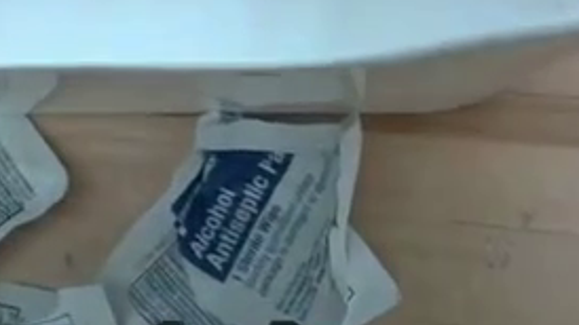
range to the point at 487,119	5.4 in
range to the point at 324,260	5.3 in
range to the point at 28,47	5.8 in
range to the point at 172,140	5.6 in
